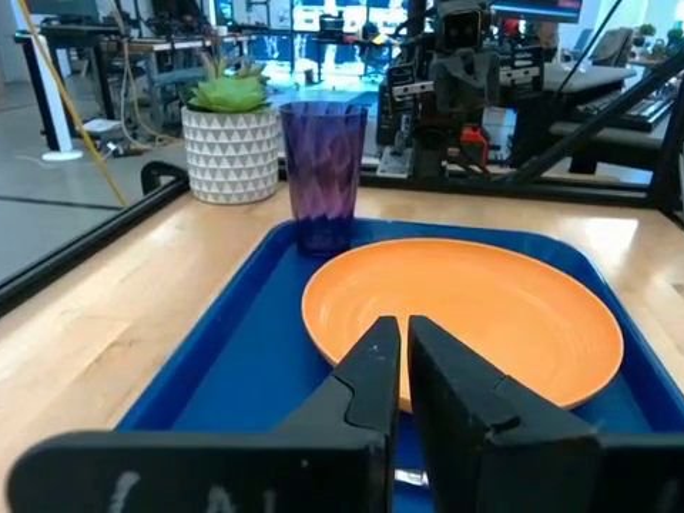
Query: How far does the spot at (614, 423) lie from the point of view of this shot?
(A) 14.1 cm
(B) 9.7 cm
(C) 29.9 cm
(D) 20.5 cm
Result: C
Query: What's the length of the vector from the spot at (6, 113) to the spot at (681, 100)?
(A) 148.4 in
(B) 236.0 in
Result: B
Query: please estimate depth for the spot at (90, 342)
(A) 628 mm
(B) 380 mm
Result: B
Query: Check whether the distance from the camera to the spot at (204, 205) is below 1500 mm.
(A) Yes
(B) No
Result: A
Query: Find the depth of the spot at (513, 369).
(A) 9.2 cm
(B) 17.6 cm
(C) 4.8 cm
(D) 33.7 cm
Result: D
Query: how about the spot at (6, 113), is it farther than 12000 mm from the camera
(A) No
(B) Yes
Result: A
